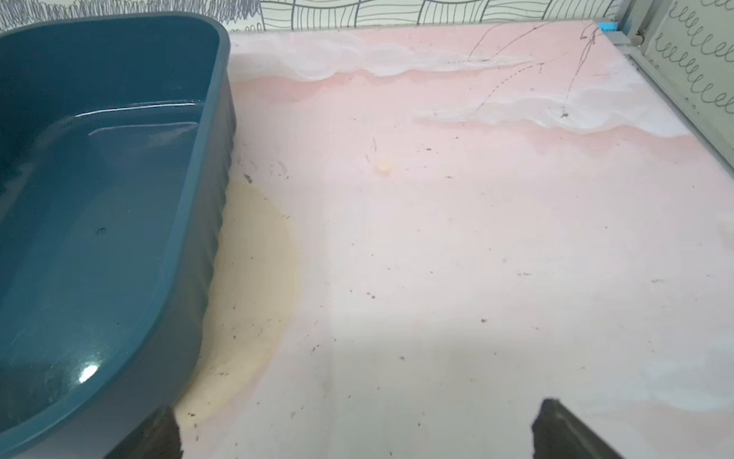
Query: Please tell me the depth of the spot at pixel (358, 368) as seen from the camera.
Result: approximately 17.4cm
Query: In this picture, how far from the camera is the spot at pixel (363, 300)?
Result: approximately 19.3cm
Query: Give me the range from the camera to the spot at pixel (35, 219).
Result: approximately 22.1cm
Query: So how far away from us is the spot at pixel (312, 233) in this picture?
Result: approximately 21.8cm
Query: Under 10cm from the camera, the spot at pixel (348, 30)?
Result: no
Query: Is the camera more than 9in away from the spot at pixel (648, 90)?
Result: yes
